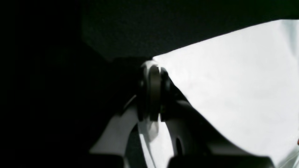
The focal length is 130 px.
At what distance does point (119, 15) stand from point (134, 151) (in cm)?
13.5

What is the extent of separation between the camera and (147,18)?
120mm

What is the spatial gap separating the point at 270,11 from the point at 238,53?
0.065m

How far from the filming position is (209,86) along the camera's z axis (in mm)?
147

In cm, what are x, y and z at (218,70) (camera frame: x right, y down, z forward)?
(7.7, -1.7, 14.6)

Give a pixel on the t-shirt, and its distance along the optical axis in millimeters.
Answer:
(233, 81), 153 millimeters

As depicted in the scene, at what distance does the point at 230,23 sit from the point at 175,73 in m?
0.084

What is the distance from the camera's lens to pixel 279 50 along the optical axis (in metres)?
0.161

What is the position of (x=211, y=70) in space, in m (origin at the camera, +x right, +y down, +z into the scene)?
(0.068, -0.017, 0.144)

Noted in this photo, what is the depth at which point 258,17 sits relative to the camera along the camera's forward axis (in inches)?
5.78

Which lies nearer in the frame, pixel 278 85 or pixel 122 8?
pixel 122 8

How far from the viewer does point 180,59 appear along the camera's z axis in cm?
13.4

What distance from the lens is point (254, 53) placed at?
153 millimetres

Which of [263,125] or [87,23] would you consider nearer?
[87,23]

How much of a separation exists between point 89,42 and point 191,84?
0.110 metres

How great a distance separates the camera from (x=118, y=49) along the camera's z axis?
0.387 feet

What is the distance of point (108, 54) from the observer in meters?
0.117
